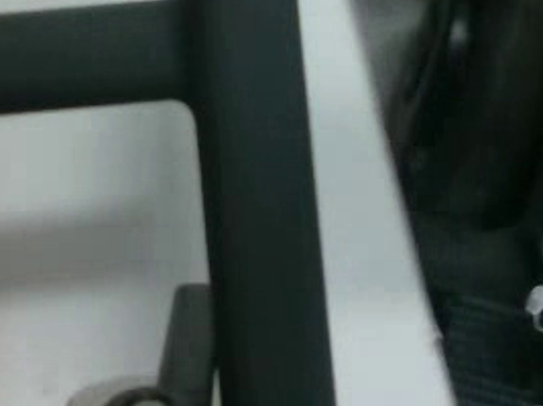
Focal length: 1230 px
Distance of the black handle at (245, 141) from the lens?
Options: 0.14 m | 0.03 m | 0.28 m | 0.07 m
0.14 m

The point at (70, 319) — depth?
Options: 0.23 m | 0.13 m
0.23 m

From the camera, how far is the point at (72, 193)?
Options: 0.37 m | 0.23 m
0.23 m

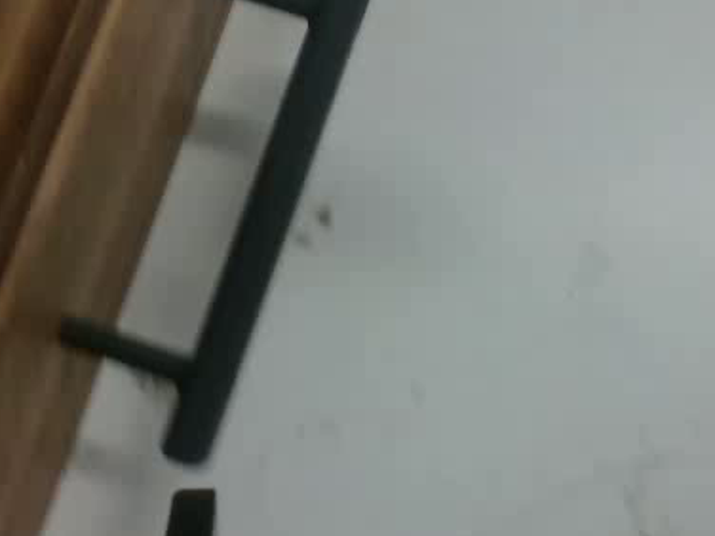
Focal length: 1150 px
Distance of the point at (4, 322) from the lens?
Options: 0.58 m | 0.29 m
0.29 m

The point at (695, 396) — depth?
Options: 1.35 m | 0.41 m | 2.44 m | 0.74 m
0.41 m

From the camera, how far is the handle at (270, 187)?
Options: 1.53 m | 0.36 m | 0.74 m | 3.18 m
0.36 m

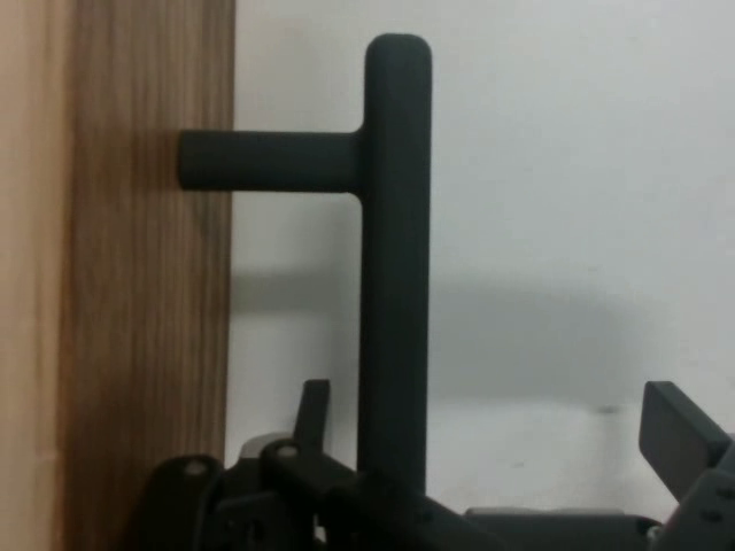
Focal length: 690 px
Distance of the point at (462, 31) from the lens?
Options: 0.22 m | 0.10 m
0.22 m

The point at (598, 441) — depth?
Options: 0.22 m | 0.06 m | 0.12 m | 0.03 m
0.22 m

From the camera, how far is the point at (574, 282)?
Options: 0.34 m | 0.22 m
0.22 m

